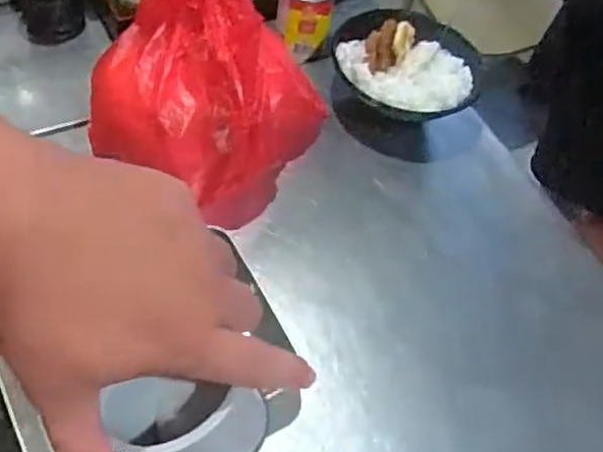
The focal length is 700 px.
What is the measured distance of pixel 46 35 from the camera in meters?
0.909

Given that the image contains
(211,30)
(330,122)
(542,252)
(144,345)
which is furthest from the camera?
(330,122)

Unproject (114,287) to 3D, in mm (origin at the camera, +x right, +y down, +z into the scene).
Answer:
(-82, 27, 304)

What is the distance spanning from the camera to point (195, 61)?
0.697m

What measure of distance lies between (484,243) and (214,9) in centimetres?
40.9

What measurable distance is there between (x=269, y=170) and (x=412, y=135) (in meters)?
0.218

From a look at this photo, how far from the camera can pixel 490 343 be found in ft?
2.465

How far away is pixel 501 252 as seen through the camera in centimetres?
81.8

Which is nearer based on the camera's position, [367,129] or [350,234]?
[350,234]

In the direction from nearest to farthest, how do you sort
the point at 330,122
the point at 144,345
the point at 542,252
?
the point at 144,345, the point at 542,252, the point at 330,122

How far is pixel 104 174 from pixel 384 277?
50.5 cm

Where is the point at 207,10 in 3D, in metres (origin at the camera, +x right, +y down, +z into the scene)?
(-0.094, -0.214, 0.683)

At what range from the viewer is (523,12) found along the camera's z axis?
1480 mm

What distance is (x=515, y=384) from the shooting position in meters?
0.728

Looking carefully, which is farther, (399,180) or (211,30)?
(399,180)

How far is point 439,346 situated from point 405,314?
4.9 cm

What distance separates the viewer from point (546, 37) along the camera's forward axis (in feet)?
4.904

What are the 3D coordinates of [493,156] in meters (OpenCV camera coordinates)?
(0.244, -0.089, 0.889)

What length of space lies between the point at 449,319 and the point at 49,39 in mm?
626

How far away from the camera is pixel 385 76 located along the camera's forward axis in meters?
0.845

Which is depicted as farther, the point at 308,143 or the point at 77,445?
the point at 308,143

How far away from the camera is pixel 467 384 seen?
2.375 feet

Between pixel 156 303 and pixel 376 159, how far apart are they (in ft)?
1.996
